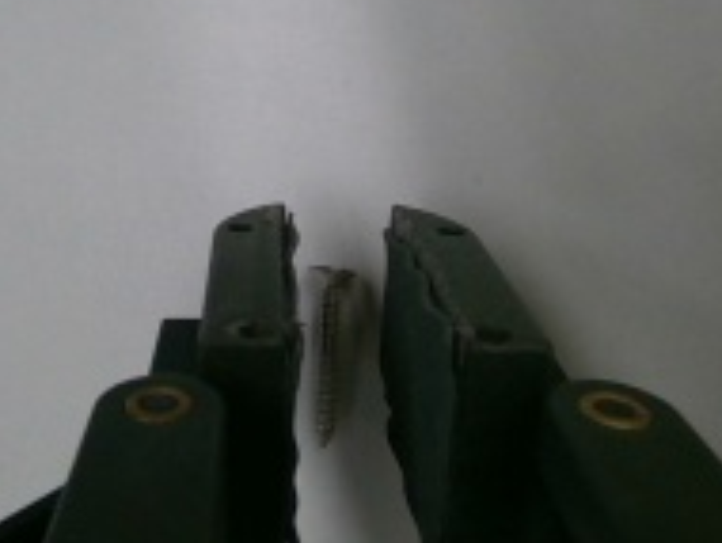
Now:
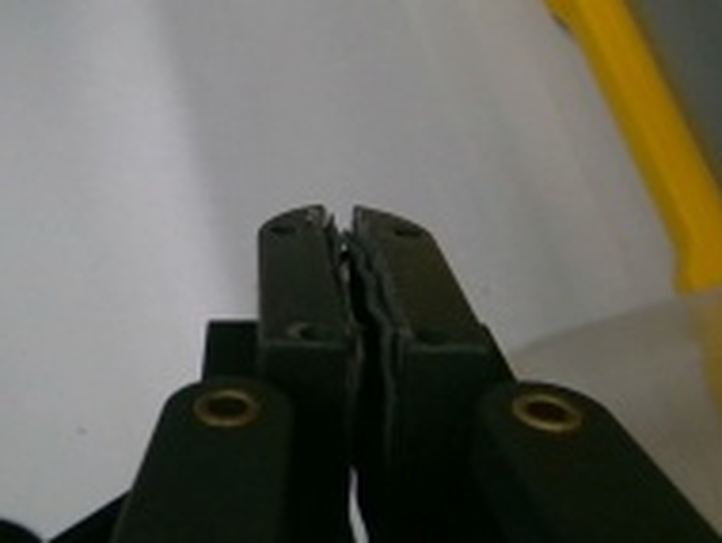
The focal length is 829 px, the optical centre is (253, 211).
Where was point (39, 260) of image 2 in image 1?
[34, 207]
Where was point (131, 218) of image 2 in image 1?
[233, 134]
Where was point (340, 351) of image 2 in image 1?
on the gripper
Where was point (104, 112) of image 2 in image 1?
out of view
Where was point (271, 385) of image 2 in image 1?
on the gripper
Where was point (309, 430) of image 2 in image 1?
on the gripper
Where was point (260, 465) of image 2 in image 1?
on the gripper
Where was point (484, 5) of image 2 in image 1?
out of view
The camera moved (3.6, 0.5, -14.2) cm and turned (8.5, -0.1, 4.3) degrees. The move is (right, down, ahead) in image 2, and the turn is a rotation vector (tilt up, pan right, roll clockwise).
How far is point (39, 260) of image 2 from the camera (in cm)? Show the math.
Match in image 1: (34, 207)
Lens distortion: small
Without the rotation = (34, 207) rotated by (-8.5, 0.1, -4.3) degrees = (38, 347)
Parallax in y = 347 − 260 = 87 px
Pixels from centre = 347 − 211 = 136 px
Depth = (focal length × move down − pixels from centre × move ahead) ÷ parallax = (829 × 0.5 − 136 × (-14.2)) ÷ 87 = (414.5 − (-1931.2)) ÷ 87 = 2345.7 ÷ 87 = 27.0 cm
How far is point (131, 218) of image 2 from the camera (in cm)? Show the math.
Match in image 1: (233, 134)
Lens distortion: small
Without the rotation = (233, 134) rotated by (-8.5, 0.1, -4.3) degrees = (233, 259)
Parallax in x = 233 − 131 = 102 px
Pixels from centre = 233 − 253 = -20 px
Depth = (focal length × move right − pixels from centre × move ahead) ÷ parallax = (829 × 3.6 − (-20) × (-14.2)) ÷ 102 = (2984.4 − 284) ÷ 102 = 2700.4 ÷ 102 = 26.5 cm
